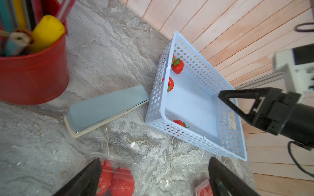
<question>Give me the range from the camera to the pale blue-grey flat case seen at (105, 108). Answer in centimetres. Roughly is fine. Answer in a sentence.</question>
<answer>The pale blue-grey flat case seen at (105, 108) sits 16 cm from the camera.</answer>
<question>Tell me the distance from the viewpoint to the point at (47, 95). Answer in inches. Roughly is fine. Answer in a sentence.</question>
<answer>Relative to the camera, the point at (47, 95) sits at a depth of 6 in.</answer>
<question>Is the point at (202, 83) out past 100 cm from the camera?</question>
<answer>No</answer>
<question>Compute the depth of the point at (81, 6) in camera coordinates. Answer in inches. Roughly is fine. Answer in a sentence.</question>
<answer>The point at (81, 6) appears at a camera distance of 10 in.</answer>
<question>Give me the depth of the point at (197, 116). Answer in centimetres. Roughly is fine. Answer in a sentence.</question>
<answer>The range from the camera to the point at (197, 116) is 38 cm.</answer>
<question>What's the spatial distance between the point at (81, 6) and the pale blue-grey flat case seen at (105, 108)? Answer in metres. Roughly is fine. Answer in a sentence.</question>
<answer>As the crow flies, the point at (81, 6) to the pale blue-grey flat case seen at (105, 108) is 0.25 m.</answer>
